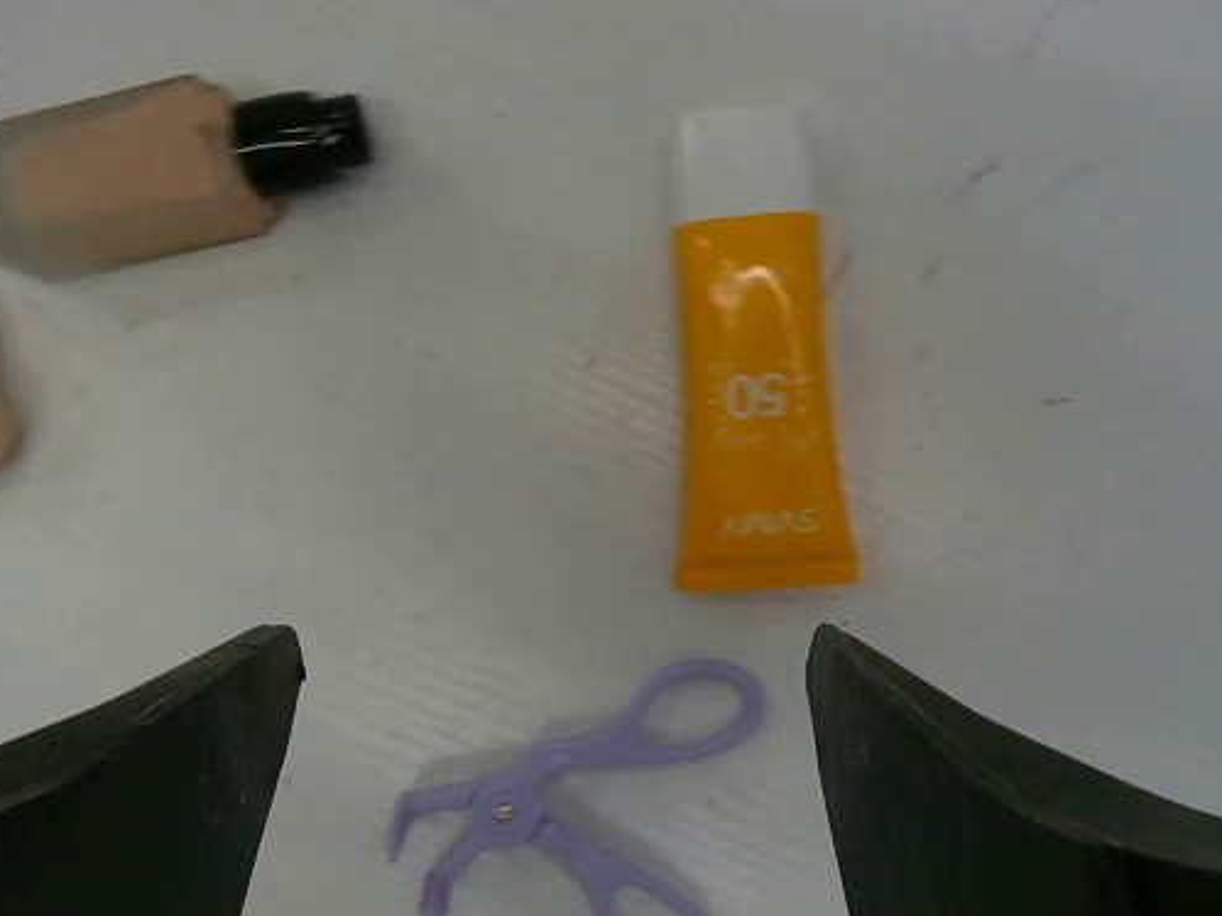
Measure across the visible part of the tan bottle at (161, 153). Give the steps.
Physical size ≈ 3.9 cm
Endpoints: (146, 87), (184, 251)
Size in the image = sqrt((184 - 146)^2 + (251 - 87)^2) = 168 px
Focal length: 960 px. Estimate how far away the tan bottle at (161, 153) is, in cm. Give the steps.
Distance = focal length * physical size / size in the image = 960 * 3.9 / 168 = 22.3 cm
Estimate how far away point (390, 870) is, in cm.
26.2
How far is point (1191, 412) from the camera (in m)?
0.239
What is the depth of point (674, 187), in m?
0.244
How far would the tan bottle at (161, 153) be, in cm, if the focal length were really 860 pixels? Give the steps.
Distance = focal length * physical size / size in the image = 860 * 3.9 / 168 = 20.0 cm
